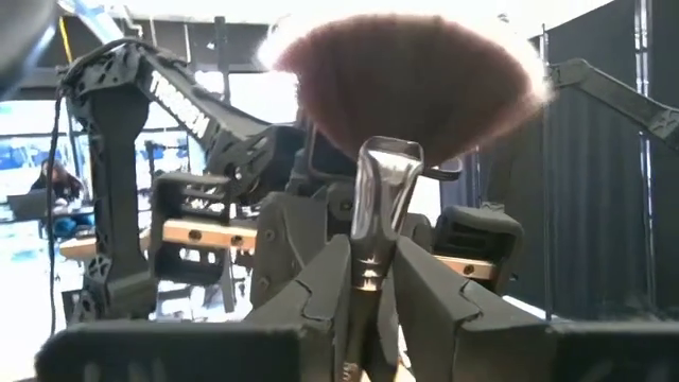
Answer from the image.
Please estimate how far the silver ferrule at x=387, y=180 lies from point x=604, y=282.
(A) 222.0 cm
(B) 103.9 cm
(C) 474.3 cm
(A)
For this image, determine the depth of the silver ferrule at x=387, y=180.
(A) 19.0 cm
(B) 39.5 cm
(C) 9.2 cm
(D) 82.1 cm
(C)
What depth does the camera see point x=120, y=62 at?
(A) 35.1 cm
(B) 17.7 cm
(A)
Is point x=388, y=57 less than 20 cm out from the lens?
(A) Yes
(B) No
(A)
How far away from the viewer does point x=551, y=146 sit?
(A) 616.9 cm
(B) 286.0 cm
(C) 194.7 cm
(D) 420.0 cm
(C)
